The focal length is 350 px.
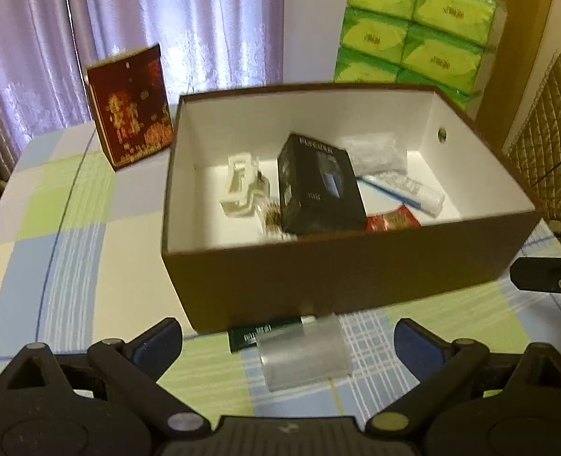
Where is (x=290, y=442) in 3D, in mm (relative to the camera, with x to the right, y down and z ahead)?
(2, 38, 54)

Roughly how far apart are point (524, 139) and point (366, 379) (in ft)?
2.869

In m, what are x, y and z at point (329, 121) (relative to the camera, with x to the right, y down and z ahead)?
(0.065, -0.142, 0.449)

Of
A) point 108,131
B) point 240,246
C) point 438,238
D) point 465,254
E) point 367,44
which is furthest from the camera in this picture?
point 367,44

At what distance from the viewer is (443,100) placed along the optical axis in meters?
0.412

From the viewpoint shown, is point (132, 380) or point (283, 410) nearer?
point (132, 380)

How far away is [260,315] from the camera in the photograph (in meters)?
0.303

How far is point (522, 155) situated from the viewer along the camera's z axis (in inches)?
31.53

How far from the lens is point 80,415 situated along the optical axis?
0.179ft

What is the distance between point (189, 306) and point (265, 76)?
135.2 cm

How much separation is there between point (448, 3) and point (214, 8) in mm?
1046

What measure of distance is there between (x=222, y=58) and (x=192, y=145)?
1078 mm

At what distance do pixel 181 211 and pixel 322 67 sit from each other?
3.032ft

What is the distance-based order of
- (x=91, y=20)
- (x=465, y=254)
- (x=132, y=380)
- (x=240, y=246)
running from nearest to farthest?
(x=132, y=380)
(x=240, y=246)
(x=465, y=254)
(x=91, y=20)

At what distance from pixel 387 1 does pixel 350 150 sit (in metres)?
0.297

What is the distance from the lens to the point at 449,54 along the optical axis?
1.500 feet

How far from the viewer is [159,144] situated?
49.2cm

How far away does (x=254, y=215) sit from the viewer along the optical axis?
1.356 ft

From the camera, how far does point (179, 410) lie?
0.207 ft

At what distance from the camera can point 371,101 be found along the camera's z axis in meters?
0.432

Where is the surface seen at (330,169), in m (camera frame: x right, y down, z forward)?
(0.056, -0.066, 0.389)

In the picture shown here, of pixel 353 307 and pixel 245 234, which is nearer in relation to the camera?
pixel 353 307

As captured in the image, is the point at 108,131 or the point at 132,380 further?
the point at 108,131
